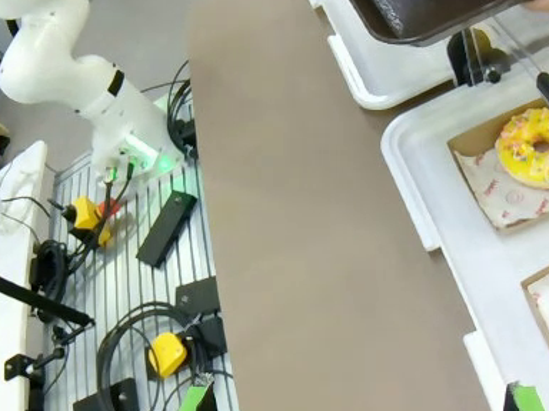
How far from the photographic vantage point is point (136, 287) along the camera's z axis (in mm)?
926

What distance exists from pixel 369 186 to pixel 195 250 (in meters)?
0.405

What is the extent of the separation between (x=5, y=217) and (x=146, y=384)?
61.9cm

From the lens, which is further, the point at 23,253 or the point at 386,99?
the point at 23,253

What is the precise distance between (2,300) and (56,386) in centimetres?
22.9

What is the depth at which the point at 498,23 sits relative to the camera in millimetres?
603

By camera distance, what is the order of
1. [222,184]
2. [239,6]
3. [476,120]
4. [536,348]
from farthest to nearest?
1. [239,6]
2. [222,184]
3. [476,120]
4. [536,348]

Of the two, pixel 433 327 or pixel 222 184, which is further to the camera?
pixel 222 184

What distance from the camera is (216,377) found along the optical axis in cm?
75.6

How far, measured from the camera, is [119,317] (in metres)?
0.906

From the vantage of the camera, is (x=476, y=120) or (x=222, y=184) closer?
(x=476, y=120)

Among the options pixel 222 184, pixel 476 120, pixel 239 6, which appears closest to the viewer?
pixel 476 120

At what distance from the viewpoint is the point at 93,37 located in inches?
117.79

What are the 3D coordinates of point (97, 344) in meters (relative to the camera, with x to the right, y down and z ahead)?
(-0.333, 0.251, 0.905)

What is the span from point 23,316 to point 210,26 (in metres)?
0.667

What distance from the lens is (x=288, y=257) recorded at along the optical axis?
0.609 metres

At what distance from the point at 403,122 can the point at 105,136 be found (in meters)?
0.644

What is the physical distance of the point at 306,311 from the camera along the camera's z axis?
562 millimetres

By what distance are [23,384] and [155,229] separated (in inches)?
15.24

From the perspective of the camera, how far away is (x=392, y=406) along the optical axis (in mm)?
464

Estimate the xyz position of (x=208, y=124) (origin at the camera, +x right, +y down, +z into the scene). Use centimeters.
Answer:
(-10.5, -12.7, 80.7)

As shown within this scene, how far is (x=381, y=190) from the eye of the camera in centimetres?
58.9

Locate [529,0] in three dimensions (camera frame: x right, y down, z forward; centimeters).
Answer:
(19.4, -16.6, 35.1)
